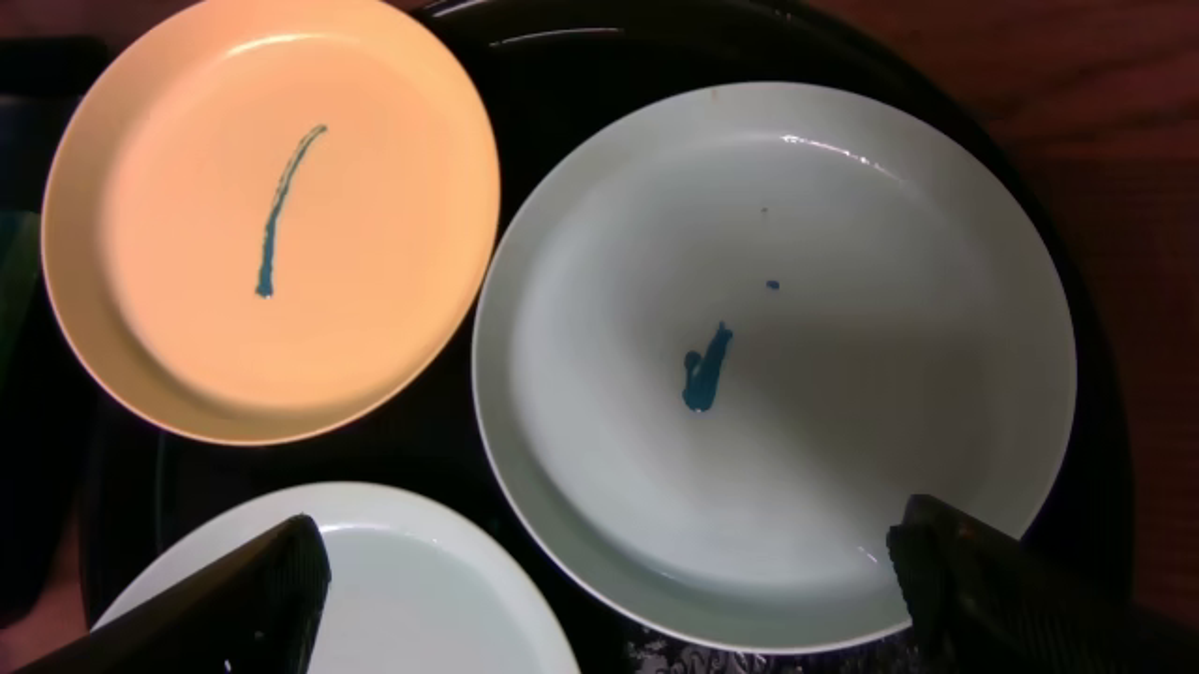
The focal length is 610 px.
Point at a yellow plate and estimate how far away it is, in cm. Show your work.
Location: (272, 193)
Endpoints: (45, 221), (495, 221)
Span in pixels = 495 - 45 = 450 px
Actual span ≈ 18.0 cm
Depth = focal length * actual span / span in pixels = 610 * 18.0 / 450 = 24.4 cm
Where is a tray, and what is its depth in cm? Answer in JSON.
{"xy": [572, 62], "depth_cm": 25.4}
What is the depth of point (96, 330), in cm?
23.5
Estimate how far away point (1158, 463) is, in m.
0.18
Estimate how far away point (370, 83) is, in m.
0.25
